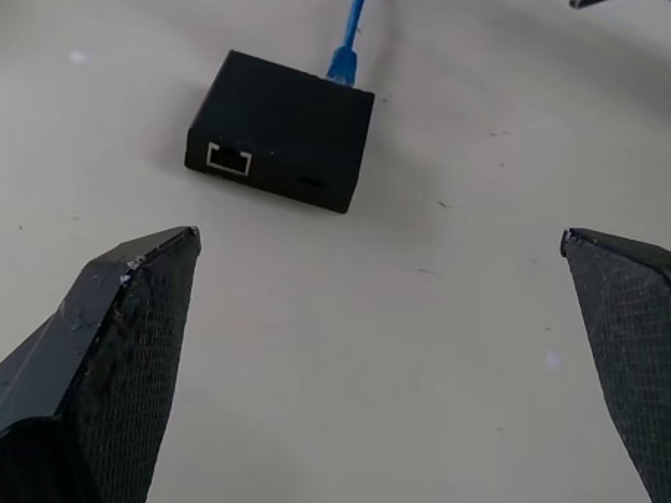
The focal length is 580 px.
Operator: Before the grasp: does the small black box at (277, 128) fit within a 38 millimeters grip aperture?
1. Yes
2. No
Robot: 2
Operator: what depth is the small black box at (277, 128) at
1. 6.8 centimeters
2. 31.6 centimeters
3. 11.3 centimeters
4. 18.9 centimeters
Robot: 4
